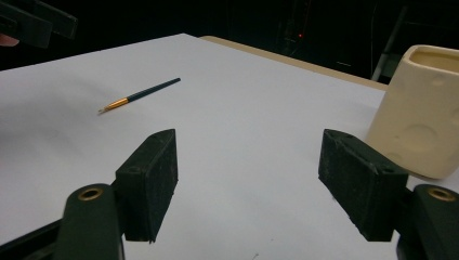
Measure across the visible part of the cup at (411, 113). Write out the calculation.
Physical span ≈ 12.8 cm
Edge pixels: (411, 47), (411, 171)
Apparent span = 171 − 47 = 124 px
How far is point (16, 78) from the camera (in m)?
0.399
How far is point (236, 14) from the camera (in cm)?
156.8
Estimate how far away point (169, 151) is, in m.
0.088
